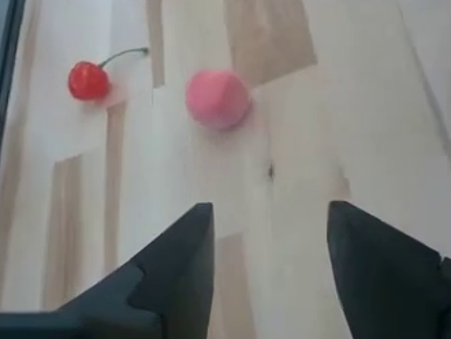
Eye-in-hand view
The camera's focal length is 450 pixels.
[INFO] the red cherry at (86, 78) distance from fingertips: 0.199 meters
